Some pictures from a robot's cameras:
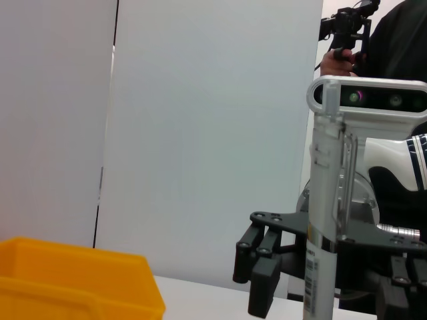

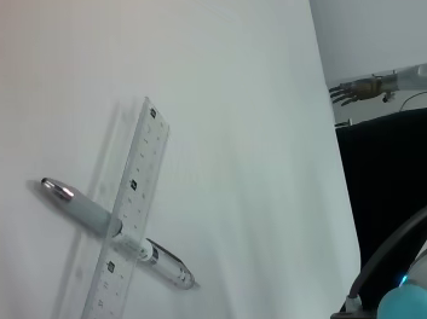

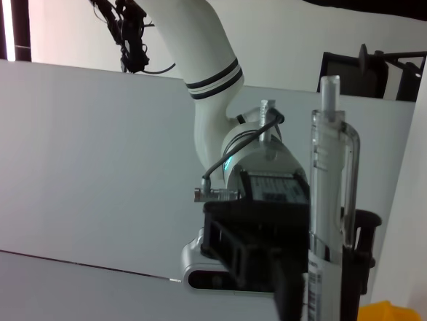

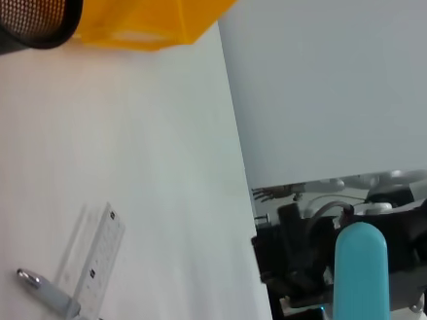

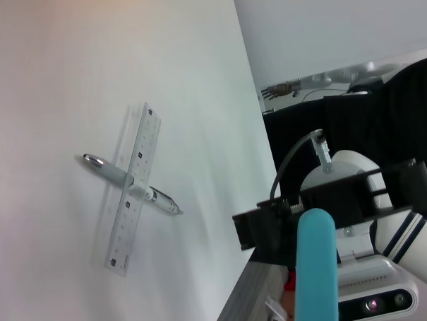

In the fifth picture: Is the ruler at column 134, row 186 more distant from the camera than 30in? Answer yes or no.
no

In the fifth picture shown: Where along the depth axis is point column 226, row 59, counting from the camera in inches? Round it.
Somewhere near 25in.

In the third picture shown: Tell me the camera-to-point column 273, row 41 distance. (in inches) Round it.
About 92in from the camera.

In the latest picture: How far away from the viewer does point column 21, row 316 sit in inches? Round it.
About 11in from the camera.

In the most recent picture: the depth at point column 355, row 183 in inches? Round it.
11in or so.

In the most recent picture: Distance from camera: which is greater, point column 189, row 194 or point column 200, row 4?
That's point column 200, row 4.

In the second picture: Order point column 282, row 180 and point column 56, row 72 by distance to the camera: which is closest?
Pretty sure it's point column 56, row 72.

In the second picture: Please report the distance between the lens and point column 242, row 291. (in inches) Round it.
I'd estimate 20in.

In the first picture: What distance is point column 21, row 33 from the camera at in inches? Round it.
Around 20in.

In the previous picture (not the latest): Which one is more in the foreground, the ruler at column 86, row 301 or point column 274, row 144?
The ruler at column 86, row 301 is closer to the camera.

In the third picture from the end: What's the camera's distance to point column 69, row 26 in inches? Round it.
I'd say 102in.

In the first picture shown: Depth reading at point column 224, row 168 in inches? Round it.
Roughly 31in from the viewpoint.

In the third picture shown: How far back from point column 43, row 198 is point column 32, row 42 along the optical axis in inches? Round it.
About 69in further away.

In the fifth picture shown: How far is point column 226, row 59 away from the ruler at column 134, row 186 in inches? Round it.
I'd say 13in.

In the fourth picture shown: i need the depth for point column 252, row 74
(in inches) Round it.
Somewhere near 31in.

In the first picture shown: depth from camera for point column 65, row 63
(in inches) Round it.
Close to 24in.

